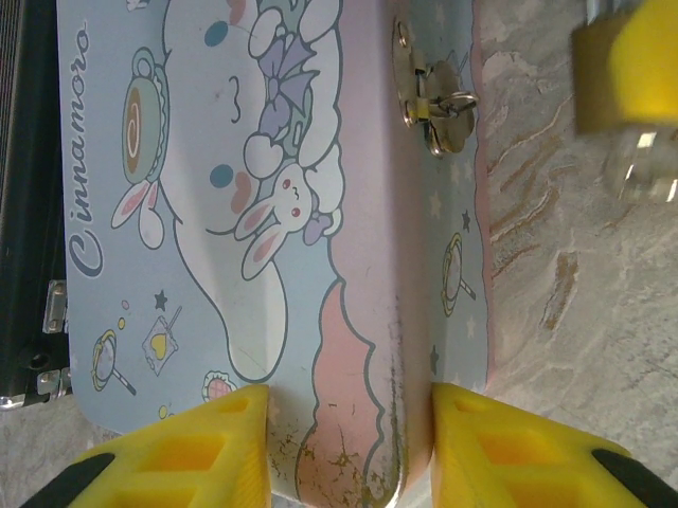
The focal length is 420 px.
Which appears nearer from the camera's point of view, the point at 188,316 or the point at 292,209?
the point at 292,209

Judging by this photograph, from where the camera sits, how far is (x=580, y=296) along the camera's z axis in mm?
121

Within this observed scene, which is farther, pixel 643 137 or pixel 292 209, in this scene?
pixel 643 137

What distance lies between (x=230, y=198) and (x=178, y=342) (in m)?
0.043

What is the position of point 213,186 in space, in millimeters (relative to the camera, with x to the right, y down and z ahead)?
(-30, -17, 102)

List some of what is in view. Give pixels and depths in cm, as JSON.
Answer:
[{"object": "metal latch", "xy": [432, 97], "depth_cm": 9.4}]

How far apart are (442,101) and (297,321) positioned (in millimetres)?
61

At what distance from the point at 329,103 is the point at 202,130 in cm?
3.9

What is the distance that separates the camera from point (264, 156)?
0.092 metres

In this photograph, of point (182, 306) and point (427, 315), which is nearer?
point (427, 315)

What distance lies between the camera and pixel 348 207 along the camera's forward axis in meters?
0.082

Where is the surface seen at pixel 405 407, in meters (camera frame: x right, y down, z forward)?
(0.013, 0.029, 0.078)

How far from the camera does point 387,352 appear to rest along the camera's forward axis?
78 millimetres

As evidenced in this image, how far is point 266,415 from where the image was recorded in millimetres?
81

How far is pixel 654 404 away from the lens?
0.363 feet

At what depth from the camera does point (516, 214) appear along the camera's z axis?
0.130 m

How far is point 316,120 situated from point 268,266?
0.108ft

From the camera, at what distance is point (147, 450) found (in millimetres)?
66
